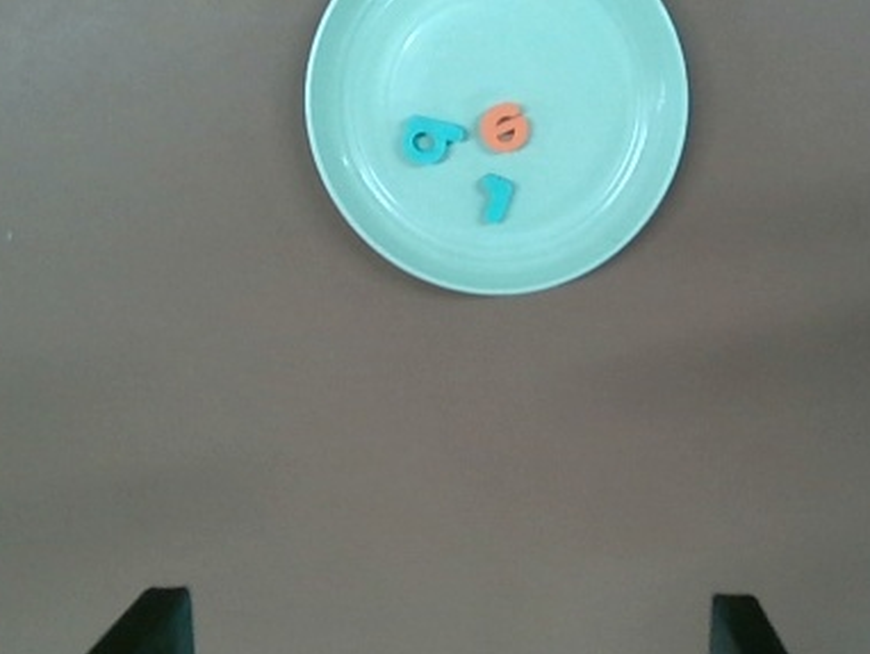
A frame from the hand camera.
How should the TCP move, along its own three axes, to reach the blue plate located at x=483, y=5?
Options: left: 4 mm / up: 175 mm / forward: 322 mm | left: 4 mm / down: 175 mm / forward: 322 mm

left: 4 mm / up: 175 mm / forward: 322 mm

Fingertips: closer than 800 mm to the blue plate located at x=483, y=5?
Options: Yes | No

Yes

